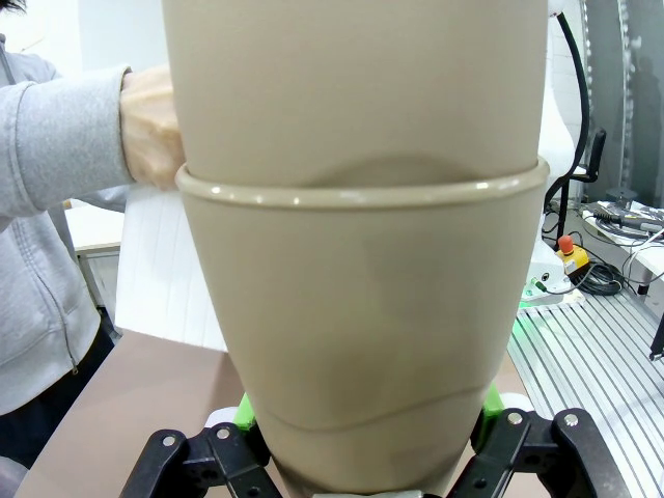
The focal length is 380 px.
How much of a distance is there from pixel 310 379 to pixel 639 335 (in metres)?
0.87

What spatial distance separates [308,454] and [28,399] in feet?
1.75

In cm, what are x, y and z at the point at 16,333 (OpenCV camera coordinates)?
(-42.5, 10.2, 36.8)

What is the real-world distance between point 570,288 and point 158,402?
0.88 meters

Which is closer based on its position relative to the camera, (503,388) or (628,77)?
(503,388)

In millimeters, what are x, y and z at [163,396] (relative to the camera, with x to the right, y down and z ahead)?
(-224, 184, 438)

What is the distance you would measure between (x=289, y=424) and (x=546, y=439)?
0.224 ft

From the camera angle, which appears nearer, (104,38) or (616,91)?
(104,38)

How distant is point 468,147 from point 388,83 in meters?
0.02

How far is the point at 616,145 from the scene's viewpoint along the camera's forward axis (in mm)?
2647

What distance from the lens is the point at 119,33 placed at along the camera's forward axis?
5.392 feet

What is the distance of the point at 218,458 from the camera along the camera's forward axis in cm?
8.6

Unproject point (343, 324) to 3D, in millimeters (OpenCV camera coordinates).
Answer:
(2, 11, 64)

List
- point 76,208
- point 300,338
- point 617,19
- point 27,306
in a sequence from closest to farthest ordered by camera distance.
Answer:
point 300,338 < point 27,306 < point 76,208 < point 617,19

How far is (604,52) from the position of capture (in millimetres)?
2460

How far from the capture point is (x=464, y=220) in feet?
0.18

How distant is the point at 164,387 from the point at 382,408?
1.548 feet

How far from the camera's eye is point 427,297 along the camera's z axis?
0.201ft

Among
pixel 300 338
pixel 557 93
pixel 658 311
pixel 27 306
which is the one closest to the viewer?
pixel 300 338

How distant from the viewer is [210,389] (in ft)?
1.48

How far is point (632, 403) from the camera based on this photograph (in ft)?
1.54

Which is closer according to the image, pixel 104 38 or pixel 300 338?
pixel 300 338

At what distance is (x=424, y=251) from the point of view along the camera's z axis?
5.7cm
